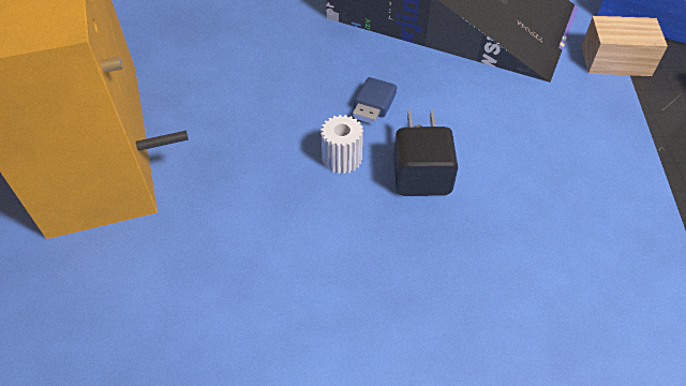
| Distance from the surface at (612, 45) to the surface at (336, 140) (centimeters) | 18.8 centimetres |
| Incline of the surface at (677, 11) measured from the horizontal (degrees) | 90° |
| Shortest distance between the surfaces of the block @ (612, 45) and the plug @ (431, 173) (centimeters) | 12.1 centimetres |
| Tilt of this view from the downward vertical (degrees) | 38° |
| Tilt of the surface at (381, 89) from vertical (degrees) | 90° |
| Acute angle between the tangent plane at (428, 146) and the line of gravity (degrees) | 90° |
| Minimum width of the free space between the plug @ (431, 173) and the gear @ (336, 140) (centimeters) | 1.8 centimetres |
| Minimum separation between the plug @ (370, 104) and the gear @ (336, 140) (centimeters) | 1.8 centimetres |
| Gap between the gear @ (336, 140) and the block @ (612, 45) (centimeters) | 16.3 centimetres |
